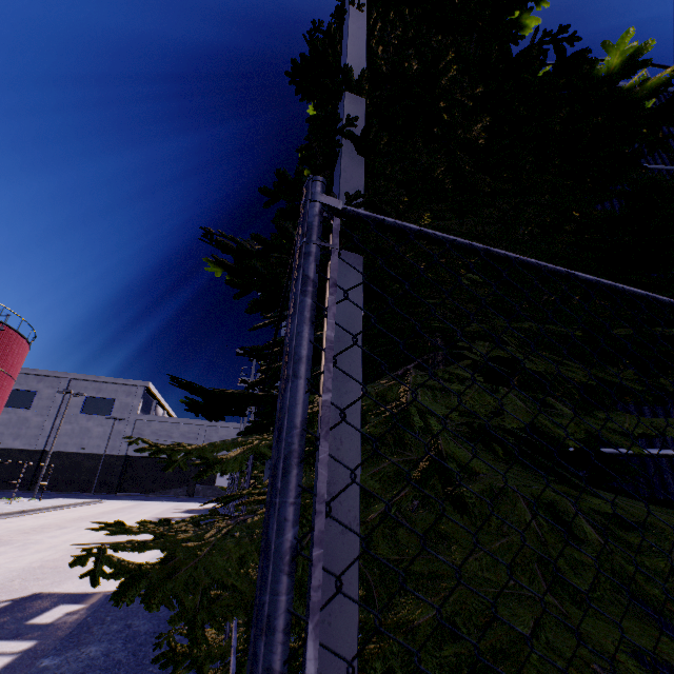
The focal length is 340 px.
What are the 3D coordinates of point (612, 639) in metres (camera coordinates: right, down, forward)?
(1.25, 1.37, 1.52)

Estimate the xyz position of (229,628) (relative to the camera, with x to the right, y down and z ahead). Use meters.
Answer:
(-1.20, 3.23, 3.73)

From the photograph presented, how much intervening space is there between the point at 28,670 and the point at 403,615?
597cm

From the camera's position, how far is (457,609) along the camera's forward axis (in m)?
1.60

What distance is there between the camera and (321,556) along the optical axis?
0.70 m

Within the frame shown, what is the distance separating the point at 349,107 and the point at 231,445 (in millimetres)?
3006

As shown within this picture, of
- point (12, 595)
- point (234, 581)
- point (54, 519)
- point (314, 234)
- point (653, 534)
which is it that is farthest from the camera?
point (54, 519)

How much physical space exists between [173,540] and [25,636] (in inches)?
243

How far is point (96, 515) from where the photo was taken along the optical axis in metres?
22.2

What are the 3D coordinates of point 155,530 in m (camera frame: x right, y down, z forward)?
(-1.21, 1.28, 2.24)

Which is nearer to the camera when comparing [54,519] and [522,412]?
[522,412]

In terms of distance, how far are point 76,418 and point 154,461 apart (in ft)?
40.9

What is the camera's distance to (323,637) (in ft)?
4.22

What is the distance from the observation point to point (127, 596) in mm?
1431

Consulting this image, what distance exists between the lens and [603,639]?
4.96ft

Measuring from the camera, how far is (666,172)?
7590 mm

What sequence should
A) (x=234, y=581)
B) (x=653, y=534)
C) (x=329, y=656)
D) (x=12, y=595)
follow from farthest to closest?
(x=12, y=595), (x=653, y=534), (x=234, y=581), (x=329, y=656)

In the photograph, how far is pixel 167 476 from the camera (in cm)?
5209

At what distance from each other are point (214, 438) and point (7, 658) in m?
51.1

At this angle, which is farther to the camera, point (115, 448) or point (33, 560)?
point (115, 448)

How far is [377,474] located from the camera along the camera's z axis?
8.99 ft

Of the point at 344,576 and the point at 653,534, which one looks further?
the point at 653,534

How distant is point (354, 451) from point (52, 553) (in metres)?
14.8
